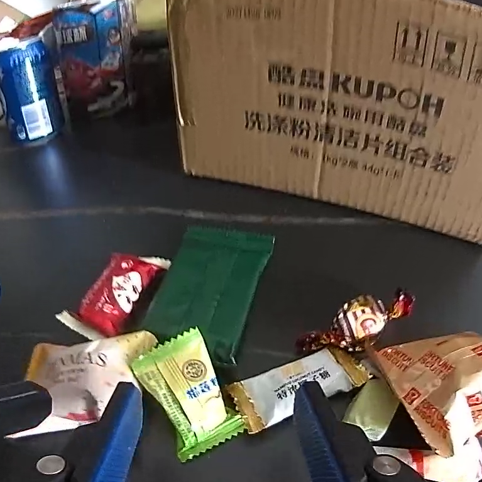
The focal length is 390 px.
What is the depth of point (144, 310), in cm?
19.2
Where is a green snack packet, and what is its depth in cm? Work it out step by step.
Pixel: (210, 283)
Edge pixels: (166, 274), (250, 302)
Size in the image = sqrt((250 - 166)^2 + (302 - 274)^2) = 89 px
True size ≈ 4.7 cm
Depth = focal length * true size / size in the image = 390 * 4.7 / 89 = 20.6 cm
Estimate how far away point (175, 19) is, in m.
0.196
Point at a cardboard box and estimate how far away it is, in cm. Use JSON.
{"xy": [401, 104], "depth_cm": 18.3}
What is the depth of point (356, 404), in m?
0.145
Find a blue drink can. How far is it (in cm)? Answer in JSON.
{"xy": [24, 70], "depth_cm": 30.3}
